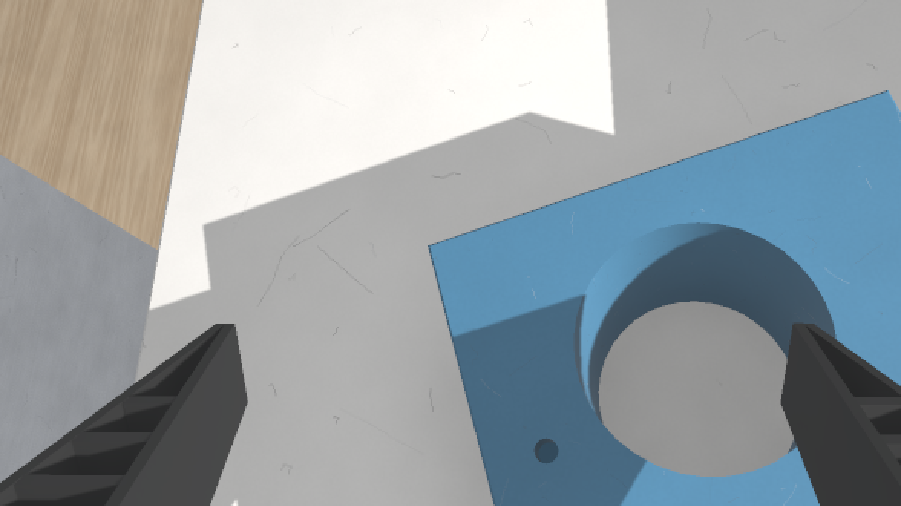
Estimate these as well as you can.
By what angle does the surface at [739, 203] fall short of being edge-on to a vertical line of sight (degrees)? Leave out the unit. 90
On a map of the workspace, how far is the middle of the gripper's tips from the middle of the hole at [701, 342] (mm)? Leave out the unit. 35
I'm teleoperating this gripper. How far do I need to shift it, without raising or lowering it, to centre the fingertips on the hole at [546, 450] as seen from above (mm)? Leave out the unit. 12
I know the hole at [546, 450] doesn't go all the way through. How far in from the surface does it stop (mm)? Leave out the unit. 6
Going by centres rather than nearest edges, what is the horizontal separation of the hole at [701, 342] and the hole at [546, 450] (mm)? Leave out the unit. 37
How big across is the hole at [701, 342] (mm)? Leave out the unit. 51
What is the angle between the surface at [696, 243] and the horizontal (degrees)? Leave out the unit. 90
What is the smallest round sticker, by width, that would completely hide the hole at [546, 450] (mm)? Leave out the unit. 5
